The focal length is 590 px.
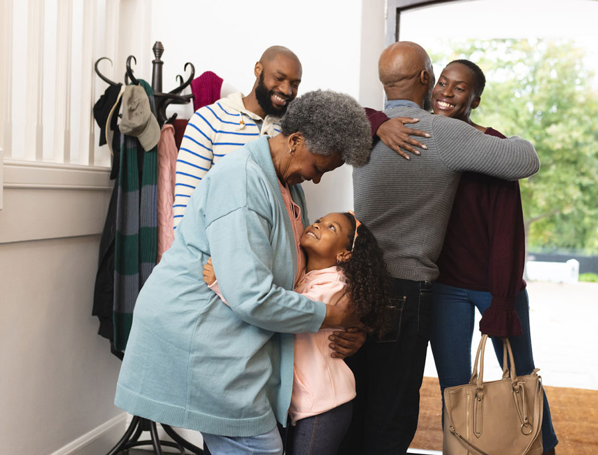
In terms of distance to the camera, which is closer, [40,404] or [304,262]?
[304,262]

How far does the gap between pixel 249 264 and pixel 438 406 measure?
2.79 m

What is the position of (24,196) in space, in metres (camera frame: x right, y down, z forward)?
(-0.97, -0.11, 2.09)

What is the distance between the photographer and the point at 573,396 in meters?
4.01

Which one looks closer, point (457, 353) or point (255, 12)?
point (457, 353)

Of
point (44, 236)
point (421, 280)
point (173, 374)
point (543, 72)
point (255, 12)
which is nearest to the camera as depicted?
point (173, 374)

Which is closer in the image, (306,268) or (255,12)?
(306,268)

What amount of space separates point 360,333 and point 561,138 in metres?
8.21

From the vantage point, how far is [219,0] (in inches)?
108

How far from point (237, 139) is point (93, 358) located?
3.95 feet

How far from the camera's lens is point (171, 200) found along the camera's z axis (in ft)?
8.29

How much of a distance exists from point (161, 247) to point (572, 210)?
826cm

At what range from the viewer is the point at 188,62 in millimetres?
2775

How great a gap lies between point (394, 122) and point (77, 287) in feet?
4.94

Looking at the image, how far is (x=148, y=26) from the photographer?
280 centimetres

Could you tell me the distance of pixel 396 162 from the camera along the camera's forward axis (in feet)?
5.86

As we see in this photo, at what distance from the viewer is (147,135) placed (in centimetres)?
238

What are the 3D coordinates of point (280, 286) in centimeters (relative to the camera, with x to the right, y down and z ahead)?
(-4, 13, 133)

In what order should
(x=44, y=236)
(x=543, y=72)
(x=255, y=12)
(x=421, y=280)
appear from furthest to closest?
(x=543, y=72) > (x=255, y=12) > (x=44, y=236) > (x=421, y=280)

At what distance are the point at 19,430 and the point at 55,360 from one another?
11.5 inches

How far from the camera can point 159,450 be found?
255 centimetres

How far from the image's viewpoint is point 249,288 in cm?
123

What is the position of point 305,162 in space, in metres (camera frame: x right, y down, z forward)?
(0.01, -0.15, 1.40)
